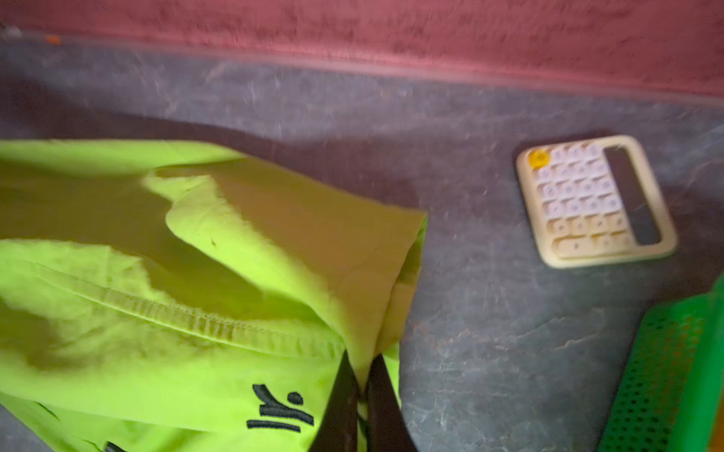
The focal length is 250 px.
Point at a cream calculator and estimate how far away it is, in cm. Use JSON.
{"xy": [592, 193], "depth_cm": 26.6}
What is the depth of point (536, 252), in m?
0.277
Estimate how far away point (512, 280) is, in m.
0.272
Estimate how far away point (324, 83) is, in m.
0.353
